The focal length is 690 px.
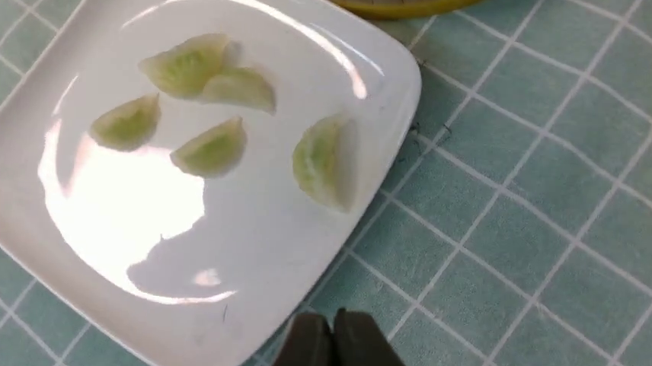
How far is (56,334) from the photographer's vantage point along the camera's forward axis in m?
0.409

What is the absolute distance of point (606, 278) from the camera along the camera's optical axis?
35.9 centimetres

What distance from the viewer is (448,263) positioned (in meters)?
0.377

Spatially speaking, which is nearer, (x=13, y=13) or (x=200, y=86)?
(x=200, y=86)

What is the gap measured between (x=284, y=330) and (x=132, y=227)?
4.52 inches

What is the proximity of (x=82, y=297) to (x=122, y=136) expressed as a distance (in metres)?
0.102

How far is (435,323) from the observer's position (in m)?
0.368

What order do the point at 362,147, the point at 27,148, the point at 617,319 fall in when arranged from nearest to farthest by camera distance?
1. the point at 617,319
2. the point at 362,147
3. the point at 27,148

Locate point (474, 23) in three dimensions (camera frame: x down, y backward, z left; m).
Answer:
(-0.096, -0.419, -0.089)

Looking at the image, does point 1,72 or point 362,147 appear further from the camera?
point 1,72

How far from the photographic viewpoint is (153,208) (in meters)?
0.417

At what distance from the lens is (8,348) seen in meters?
0.413

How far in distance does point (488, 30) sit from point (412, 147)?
86 millimetres

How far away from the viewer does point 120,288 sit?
40.5 cm

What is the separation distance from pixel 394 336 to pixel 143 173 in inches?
7.18

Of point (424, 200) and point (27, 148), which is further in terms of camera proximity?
point (27, 148)

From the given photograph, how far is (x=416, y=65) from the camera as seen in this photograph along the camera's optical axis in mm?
387

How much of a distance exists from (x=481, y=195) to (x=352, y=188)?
0.071 m

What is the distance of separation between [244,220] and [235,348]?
0.075 metres

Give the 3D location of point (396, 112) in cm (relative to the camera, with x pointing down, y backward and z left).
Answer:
(-3.9, -39.0, -4.0)

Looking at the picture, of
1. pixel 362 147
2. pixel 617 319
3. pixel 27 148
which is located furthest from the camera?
pixel 27 148

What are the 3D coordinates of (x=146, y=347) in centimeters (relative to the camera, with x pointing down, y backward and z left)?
(9.1, -38.0, 9.9)

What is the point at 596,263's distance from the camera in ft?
1.189
